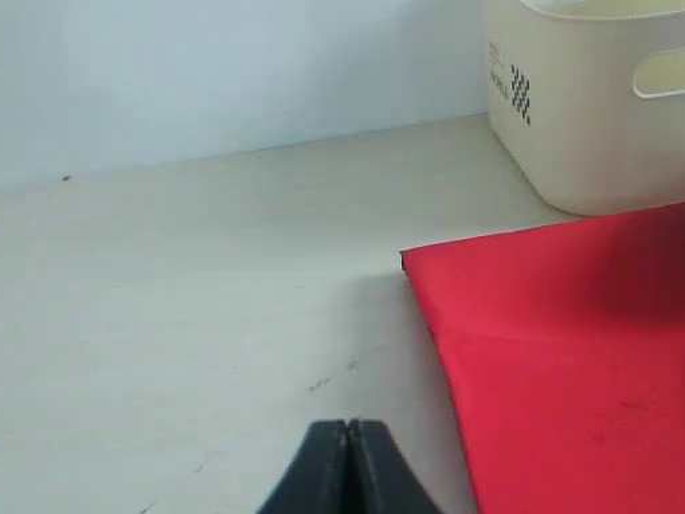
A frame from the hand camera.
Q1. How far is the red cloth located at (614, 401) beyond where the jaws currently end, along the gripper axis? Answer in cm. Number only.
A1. 18.4

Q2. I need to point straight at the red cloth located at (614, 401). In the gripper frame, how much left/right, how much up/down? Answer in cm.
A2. right: 12.9 and down: 9.2

